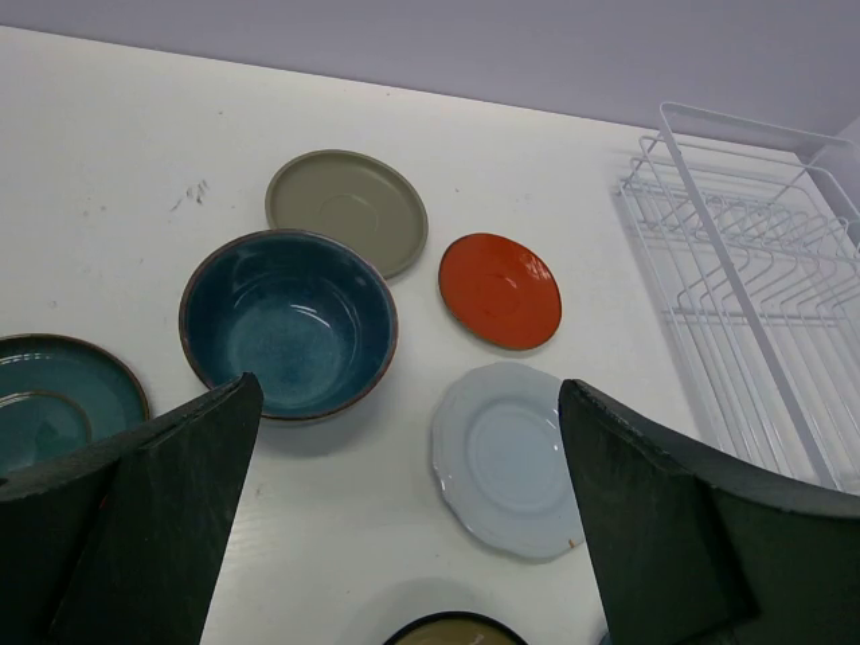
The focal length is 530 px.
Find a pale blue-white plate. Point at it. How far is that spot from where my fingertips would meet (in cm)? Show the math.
Where the fingertips would meet: pixel (406, 388), depth: about 14.9 cm
Pale blue-white plate: pixel (500, 464), depth: about 40.4 cm
Forward = object depth - fingertip depth = 40.4 - 14.9 = 25.5 cm
Right of the fingertips: about 6.2 cm
Down from the fingertips: about 8.8 cm
Total distance = sqrt(forward^2 + right^2 + down^2) = sqrt(25.5^2 + 6.2^2 + 8.8^2) = 27.7 cm
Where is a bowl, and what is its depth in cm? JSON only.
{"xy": [282, 305], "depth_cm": 39.8}
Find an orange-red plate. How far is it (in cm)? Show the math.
Position in the image: (500, 289)
Edge pixels: (442, 262), (560, 321)
Size in the image = sqrt((560 - 442)^2 + (321 - 262)^2) = 132 px
Real size: about 12.0 cm
Depth = focal length * real size / size in the image = 530 * 12.0 / 132 = 48.2 cm
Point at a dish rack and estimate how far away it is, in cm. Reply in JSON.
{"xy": [750, 255], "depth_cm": 62.5}
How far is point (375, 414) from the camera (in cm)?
39.7
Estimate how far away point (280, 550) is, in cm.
33.5
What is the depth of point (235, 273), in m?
0.363
